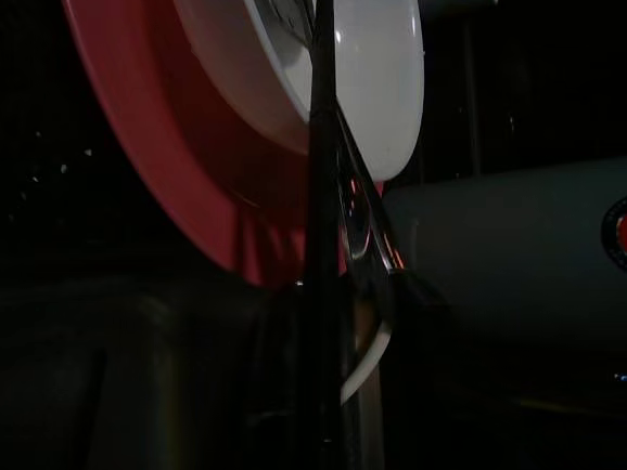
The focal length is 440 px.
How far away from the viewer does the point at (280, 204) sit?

15.9 cm

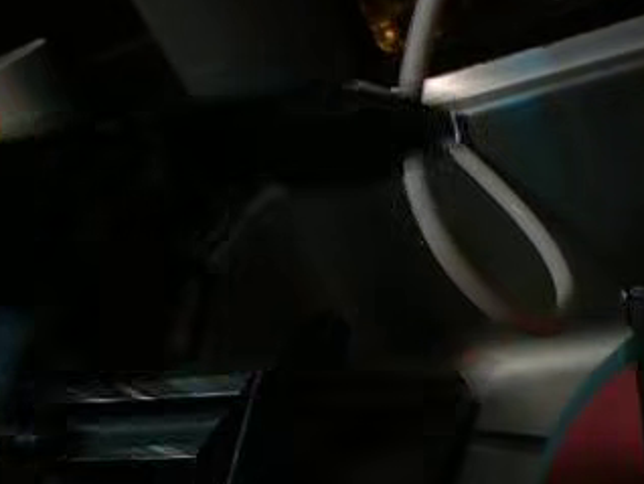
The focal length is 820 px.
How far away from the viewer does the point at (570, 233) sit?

38.2 cm

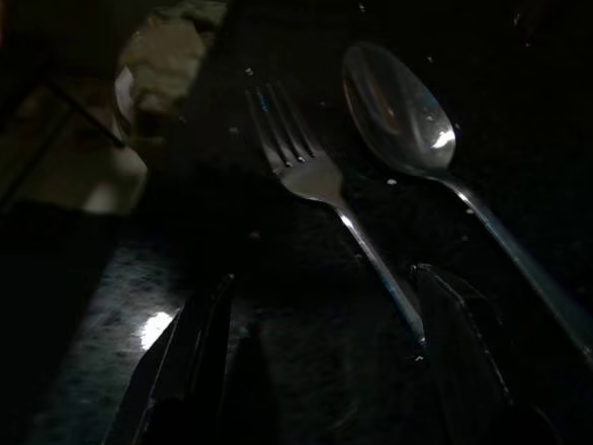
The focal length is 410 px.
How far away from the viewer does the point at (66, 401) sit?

10.8 cm

